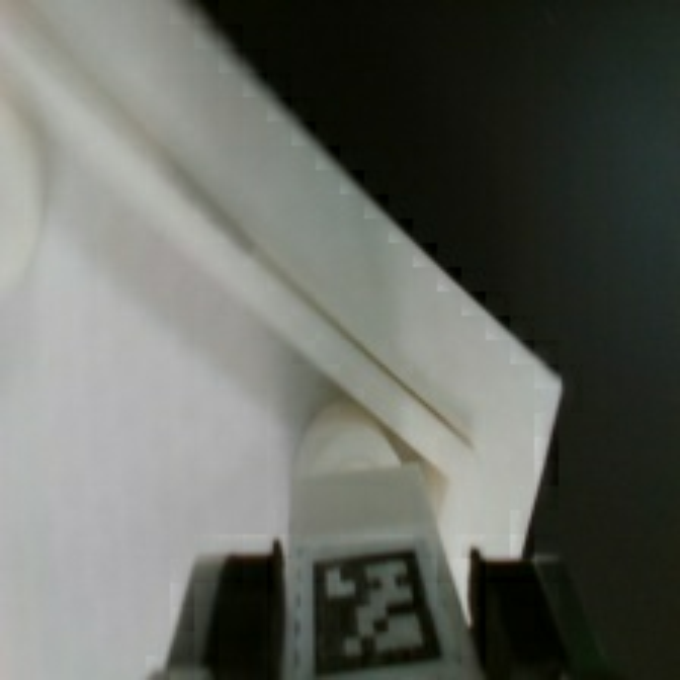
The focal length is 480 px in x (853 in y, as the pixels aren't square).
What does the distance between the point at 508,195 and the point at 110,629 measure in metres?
0.149

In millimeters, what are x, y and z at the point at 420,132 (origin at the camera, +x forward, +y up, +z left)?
(156, 37, -25)

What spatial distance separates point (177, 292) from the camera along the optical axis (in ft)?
0.476

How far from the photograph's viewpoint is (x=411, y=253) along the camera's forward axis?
128 mm

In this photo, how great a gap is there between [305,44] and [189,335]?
62 mm

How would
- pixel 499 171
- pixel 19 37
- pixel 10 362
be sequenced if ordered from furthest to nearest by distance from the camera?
1. pixel 499 171
2. pixel 10 362
3. pixel 19 37

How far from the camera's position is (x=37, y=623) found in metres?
0.143

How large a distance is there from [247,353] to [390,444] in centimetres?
4.8

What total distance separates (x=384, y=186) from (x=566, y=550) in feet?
0.317

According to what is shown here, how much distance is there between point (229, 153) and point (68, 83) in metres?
0.040

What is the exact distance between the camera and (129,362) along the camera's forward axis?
0.472ft

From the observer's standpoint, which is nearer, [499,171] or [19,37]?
[19,37]

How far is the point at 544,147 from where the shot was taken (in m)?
0.163

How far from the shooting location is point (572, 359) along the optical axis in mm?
168

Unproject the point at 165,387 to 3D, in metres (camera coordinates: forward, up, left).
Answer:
(0.146, -0.009, 0.054)

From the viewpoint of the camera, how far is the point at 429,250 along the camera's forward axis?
6.26 inches

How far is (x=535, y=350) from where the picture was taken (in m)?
0.165

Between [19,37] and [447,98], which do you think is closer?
[19,37]

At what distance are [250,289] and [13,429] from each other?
7.7cm

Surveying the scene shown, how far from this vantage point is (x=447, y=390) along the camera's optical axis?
131 millimetres

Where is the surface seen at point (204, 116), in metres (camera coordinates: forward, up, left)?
(0.120, 0.031, 0.035)

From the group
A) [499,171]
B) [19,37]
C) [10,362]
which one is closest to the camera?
[19,37]
